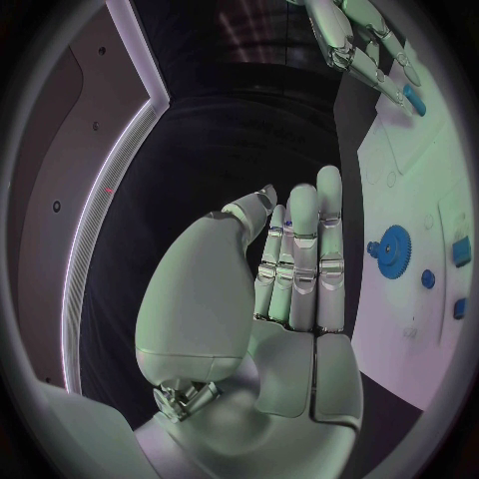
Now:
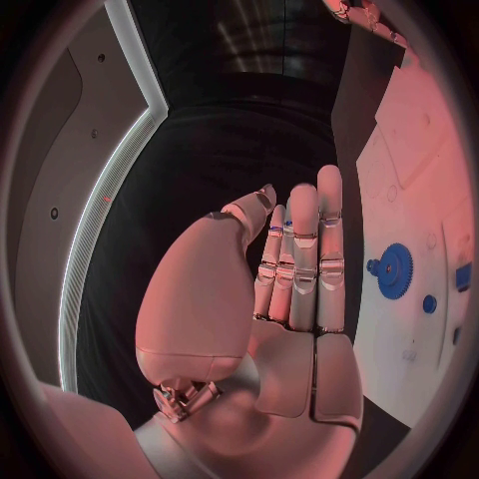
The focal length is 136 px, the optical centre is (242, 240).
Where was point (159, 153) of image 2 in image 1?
[161, 143]
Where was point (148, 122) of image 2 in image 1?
[149, 113]
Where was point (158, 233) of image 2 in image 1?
[161, 222]
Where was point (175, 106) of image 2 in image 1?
[176, 97]
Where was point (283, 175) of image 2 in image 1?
[286, 164]
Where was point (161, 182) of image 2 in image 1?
[163, 172]
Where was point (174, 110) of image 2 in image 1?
[175, 100]
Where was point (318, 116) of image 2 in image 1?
[321, 107]
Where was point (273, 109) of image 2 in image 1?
[276, 100]
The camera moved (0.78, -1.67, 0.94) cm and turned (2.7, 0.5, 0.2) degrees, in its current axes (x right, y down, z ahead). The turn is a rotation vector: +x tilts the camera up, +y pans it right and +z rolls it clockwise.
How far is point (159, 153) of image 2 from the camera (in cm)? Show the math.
Same point in image 1: (161, 143)
Lens distortion: too large to triangulate
Depth: about 92.9 cm
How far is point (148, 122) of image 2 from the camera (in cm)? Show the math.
Same point in image 1: (149, 113)
Lens distortion: too large to triangulate
Depth: about 97.3 cm
